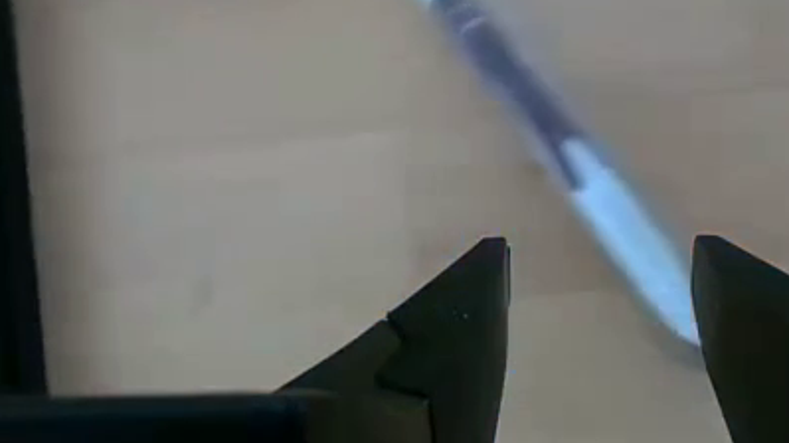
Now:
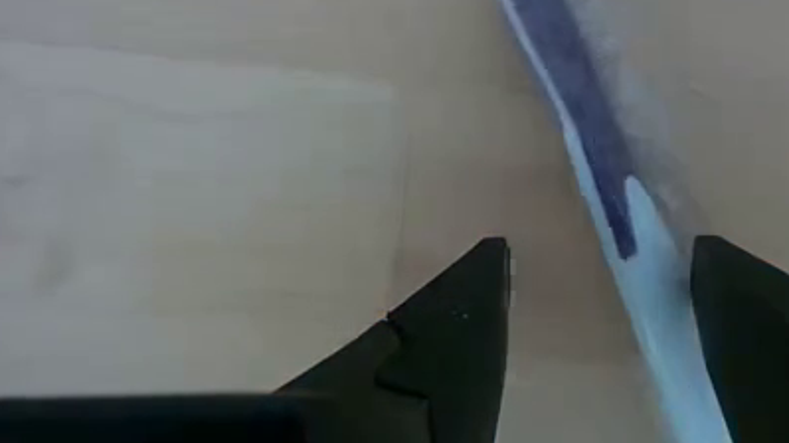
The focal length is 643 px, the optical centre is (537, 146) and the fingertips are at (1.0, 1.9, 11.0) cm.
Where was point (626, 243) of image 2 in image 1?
[576, 181]
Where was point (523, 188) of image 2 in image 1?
[507, 182]
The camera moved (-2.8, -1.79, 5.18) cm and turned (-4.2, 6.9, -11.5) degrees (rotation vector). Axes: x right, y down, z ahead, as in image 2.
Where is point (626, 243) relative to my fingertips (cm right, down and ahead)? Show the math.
In image 1: (576, 181)
Lens distortion: small
With the camera's turn undone = (576, 181) rotated by (4.2, -6.9, 11.5) degrees = (496, 133)
Shift in x = 496 - 626 = -130 px
Pixels from centre = 496 - 537 = -41 px
Depth = (focal length * move right - pixels from centre * move ahead) / shift = (643 * (-2.8) - (-41) * 5.18) / (-130) = (-1800.4 - (-212.38)) / (-130) = -1588.02 / (-130) = 12.2 cm
Right of the camera = (x - centre x) * depth / focal length = (626 - 537) * 12.2 / 643 = 1.7 cm
Down from the camera = (y - centre y) * depth / focal length = (243 - 146) * 12.2 / 643 = 1.8 cm
From the fingertips = (right, down, depth) - fingertips = (1.7, 1.8, 12.2) - (1.0, 1.9, 11.0) = (0.7, -0.1, 1.2) cm
Between the fingers? maybe
